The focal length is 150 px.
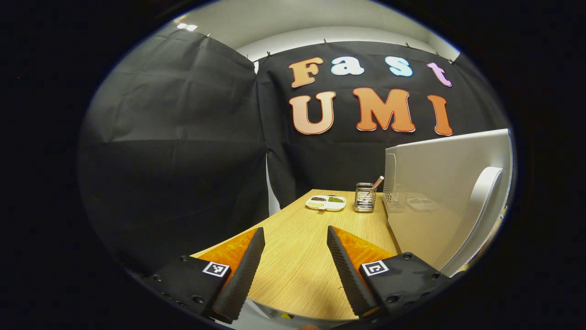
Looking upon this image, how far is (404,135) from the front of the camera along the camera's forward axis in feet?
2.136

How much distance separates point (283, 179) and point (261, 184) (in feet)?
0.571

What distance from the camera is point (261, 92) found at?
3.301 ft

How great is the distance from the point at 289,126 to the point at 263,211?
717 millimetres

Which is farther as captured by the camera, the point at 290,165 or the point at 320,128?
the point at 290,165

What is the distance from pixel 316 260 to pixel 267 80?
1.314 meters

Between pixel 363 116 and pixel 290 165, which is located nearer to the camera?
pixel 363 116

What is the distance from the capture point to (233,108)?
2.553 feet

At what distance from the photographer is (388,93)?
0.656 meters

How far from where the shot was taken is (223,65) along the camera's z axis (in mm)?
685

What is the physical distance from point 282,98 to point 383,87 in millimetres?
726

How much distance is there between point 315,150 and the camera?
3.042 ft

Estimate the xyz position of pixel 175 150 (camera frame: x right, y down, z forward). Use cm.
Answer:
(-48.5, -7.9, 46.5)

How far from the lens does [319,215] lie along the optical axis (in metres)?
0.497

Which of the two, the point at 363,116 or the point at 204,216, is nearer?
the point at 204,216

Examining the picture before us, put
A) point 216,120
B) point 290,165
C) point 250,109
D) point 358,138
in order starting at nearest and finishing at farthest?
1. point 216,120
2. point 358,138
3. point 250,109
4. point 290,165

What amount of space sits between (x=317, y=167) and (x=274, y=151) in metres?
0.339

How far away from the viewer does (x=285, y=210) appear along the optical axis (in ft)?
1.795

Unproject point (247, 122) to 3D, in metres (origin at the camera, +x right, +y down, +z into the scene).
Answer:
(-0.292, -0.331, 0.884)

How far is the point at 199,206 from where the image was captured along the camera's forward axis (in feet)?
1.932

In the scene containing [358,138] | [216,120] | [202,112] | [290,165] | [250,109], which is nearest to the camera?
[202,112]

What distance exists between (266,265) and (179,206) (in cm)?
53.0

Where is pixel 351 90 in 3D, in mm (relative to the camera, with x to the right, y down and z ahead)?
(381, -557, 762)
